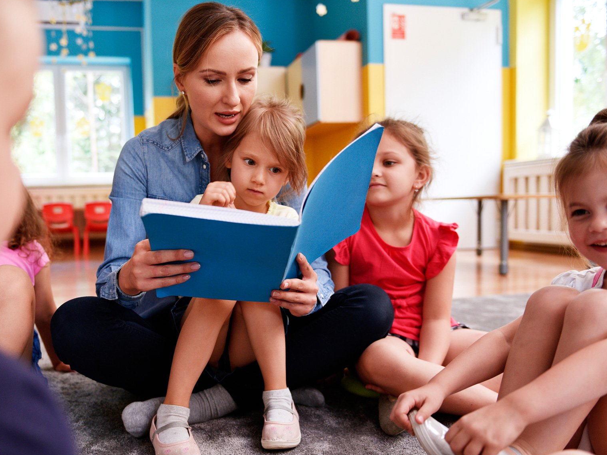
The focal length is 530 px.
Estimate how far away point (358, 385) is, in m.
1.18
